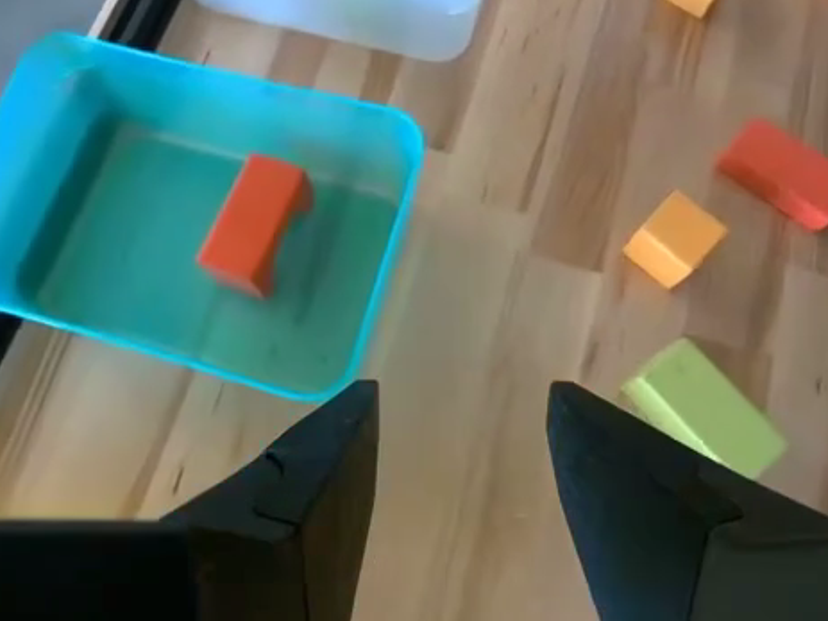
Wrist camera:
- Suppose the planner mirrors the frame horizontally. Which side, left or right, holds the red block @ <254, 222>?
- Right.
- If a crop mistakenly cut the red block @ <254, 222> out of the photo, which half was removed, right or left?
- Left.
